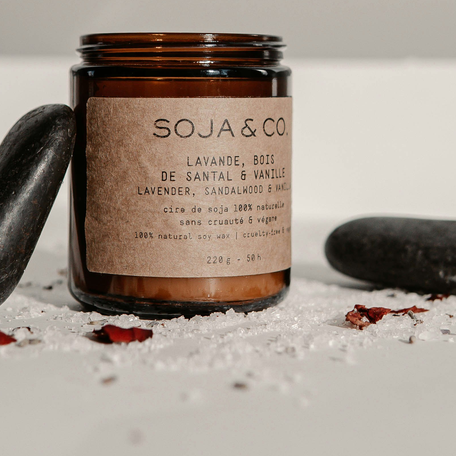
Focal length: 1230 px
what is distance between the black smooth stone located at (8, 210) and the jar rim located at (179, 46)
[millimetres] No need to be exact. Spell it out.
=> Seventy-eight millimetres
What's the z-distance of the jar rim located at (179, 46) from the camera, in millimetres? No need to be exact. Spell it out.
=> Four hundred ten millimetres
Give me the depth of the kraft paper label located at (187, 187). [millimetres] No need to be exact. Spell it out.
=> Four hundred four millimetres
I want to know how far pixel (196, 80) is from the camera. [millimetres] No need to be exact. Spell it out.
=> Four hundred nine millimetres
